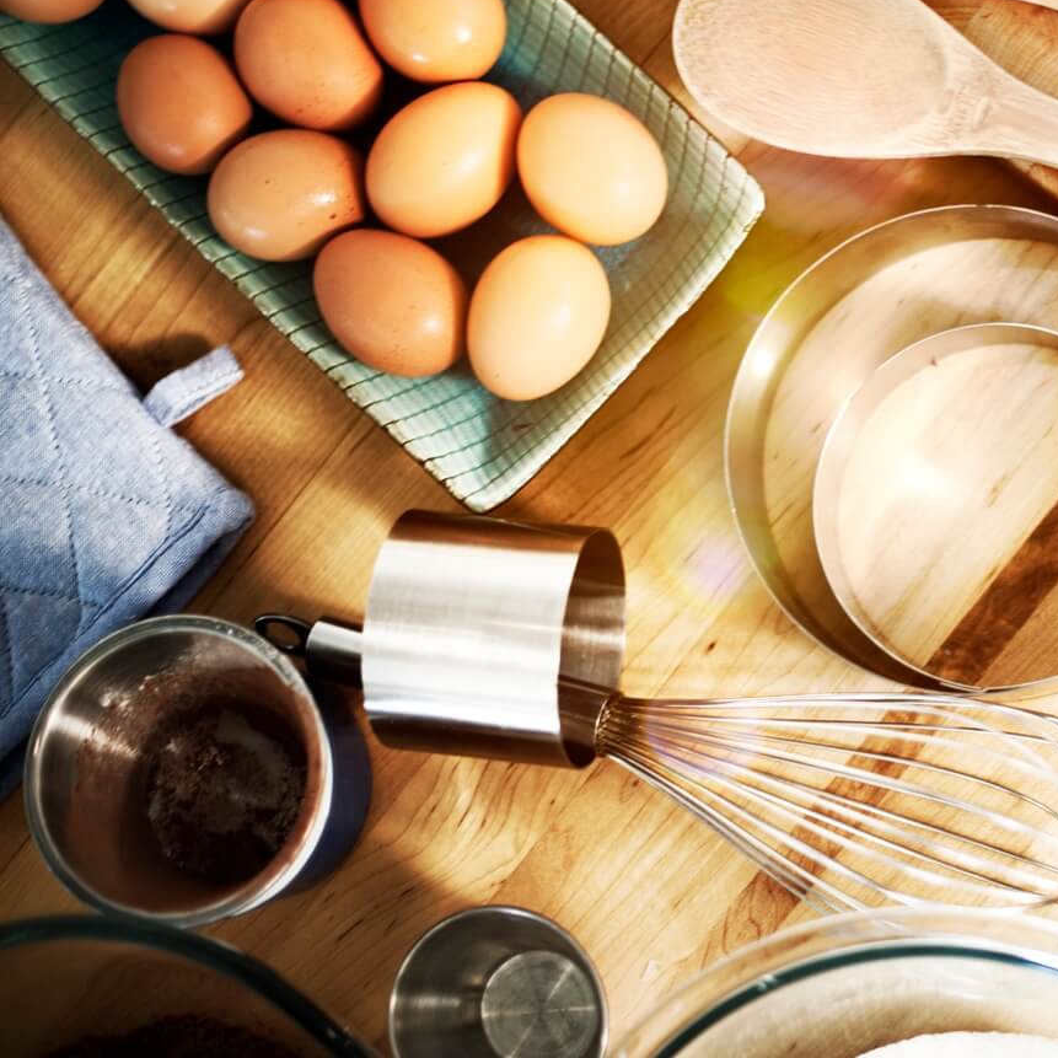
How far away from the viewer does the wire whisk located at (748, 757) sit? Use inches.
The camera is 26.5 inches from the wire whisk located at (748, 757).
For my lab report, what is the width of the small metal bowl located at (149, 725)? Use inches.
Around 3.9 inches, I'd say.
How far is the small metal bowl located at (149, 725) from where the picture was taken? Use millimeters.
The depth is 651 millimeters.
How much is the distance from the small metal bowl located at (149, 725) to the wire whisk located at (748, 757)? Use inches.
Straight line: 7.9 inches.
